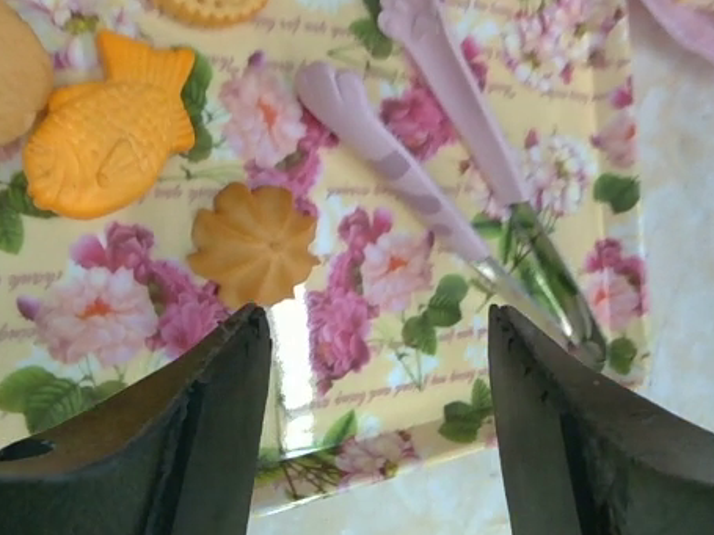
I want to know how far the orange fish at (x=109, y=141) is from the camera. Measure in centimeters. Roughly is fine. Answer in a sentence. The orange fish at (x=109, y=141) sits 19 centimeters from the camera.
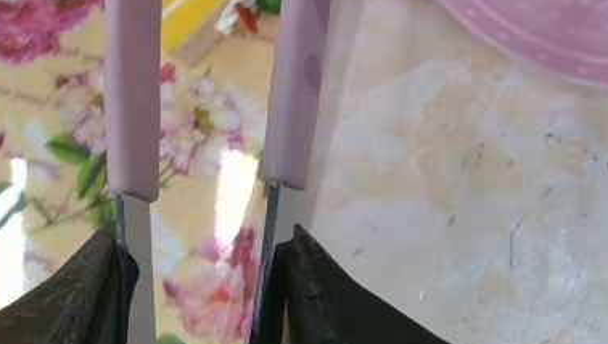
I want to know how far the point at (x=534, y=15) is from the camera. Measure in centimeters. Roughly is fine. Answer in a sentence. The point at (x=534, y=15) sits 23 centimeters from the camera.
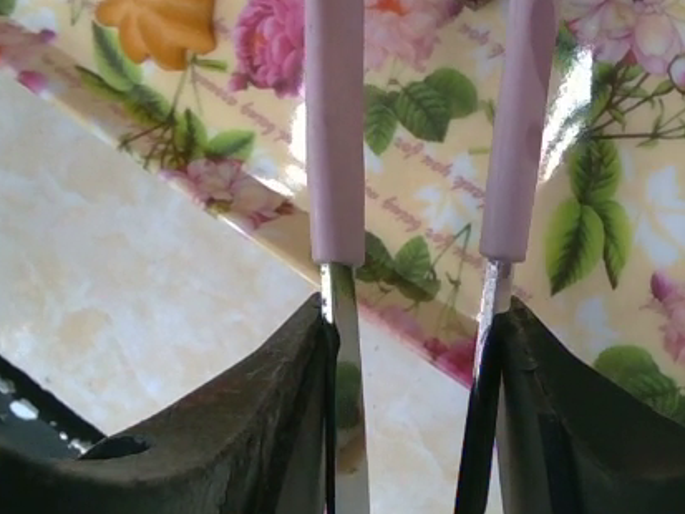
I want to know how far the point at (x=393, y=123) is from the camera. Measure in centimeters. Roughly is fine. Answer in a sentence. The point at (x=393, y=123) sits 19 centimeters from the camera.
